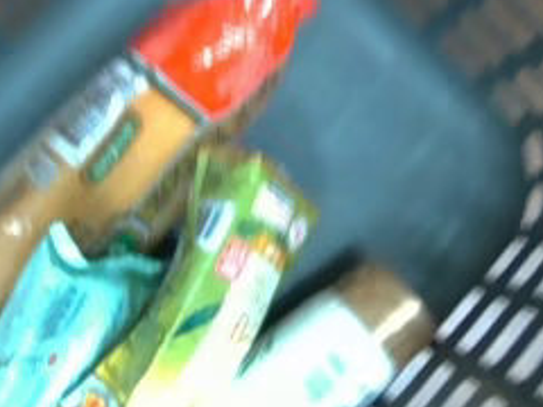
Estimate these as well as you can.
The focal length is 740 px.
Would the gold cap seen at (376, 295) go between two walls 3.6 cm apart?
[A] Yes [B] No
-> [A]
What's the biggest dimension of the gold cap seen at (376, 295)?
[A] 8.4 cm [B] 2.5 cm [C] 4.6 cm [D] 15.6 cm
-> [C]
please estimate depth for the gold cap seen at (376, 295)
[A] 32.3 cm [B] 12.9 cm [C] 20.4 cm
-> [A]
